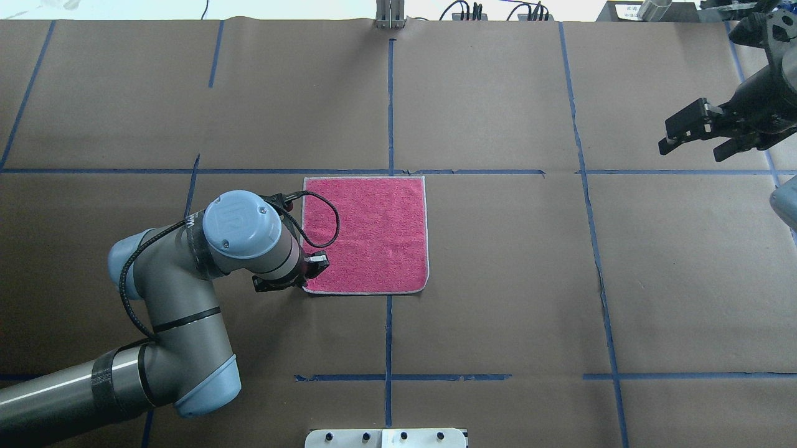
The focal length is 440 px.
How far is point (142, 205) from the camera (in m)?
0.864
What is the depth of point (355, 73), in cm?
98.5
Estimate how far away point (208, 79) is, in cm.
97.5
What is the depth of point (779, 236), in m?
0.857
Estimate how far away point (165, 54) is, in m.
0.995
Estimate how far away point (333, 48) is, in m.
1.015
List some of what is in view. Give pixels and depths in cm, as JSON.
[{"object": "steel metal cup", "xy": [650, 10], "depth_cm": 107.7}, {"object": "aluminium profile post", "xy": [389, 14], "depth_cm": 99.2}]
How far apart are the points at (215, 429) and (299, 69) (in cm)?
74.3
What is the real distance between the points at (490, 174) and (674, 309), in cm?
42.1
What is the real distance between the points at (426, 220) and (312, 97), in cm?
38.2
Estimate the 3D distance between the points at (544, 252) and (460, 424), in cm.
34.8
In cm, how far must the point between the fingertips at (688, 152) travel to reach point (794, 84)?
17.6
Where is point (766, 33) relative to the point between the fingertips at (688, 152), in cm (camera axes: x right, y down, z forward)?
0.0, -11.5, -13.4
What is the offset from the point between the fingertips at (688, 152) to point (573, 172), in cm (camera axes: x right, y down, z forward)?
-6.5, -0.1, 26.3
